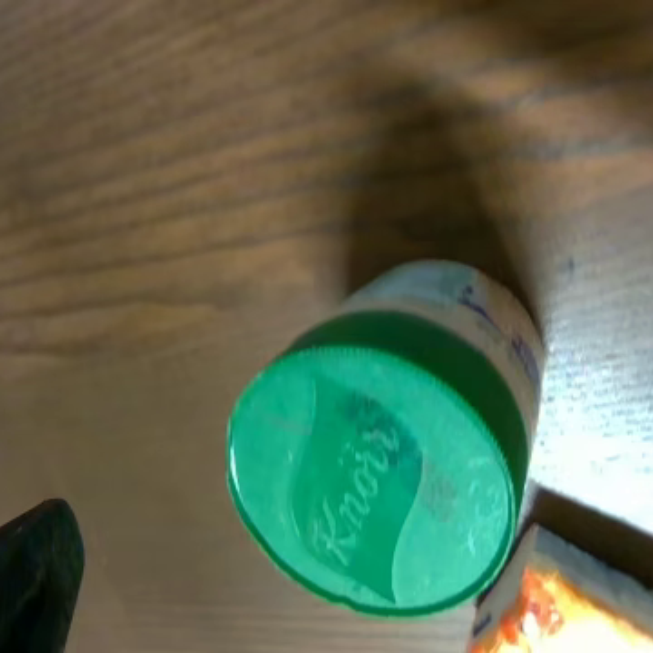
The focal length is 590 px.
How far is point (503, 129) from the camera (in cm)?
17.3
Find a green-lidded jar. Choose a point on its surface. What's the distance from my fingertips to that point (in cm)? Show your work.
Where the fingertips would meet: at (363, 540), depth ~ 9.5 cm
Green-lidded jar: at (383, 418), depth ~ 11.8 cm
Forward = object depth - fingertip depth = 11.8 - 9.5 = 2.3 cm
Right of the fingertips ~ 0.4 cm
Down from the fingertips ~ -1.6 cm
Straight-line distance = sqrt(forward**2 + right**2 + down**2) = sqrt(2.3**2 + 0.4**2 + (-1.6)**2) = 2.8 cm
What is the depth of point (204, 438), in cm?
24.6
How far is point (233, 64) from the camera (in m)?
0.194
